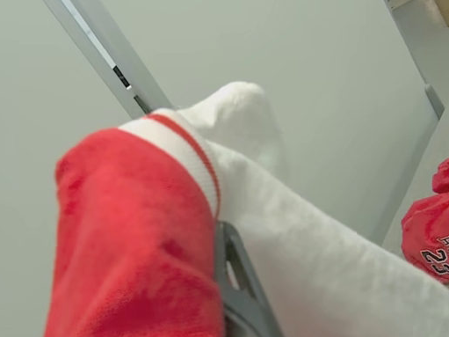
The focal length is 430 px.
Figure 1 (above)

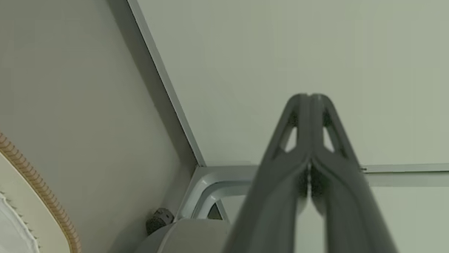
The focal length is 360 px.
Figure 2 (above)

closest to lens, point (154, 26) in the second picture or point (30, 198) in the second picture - Point (30, 198) in the second picture.
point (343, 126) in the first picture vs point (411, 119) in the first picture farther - Point (411, 119) in the first picture.
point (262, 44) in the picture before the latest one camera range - 981 mm.
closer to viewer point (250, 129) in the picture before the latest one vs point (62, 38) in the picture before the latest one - Point (250, 129) in the picture before the latest one.
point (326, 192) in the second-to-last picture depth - 1036 mm.
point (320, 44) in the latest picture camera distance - 724 mm.
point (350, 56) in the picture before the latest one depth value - 1184 mm.
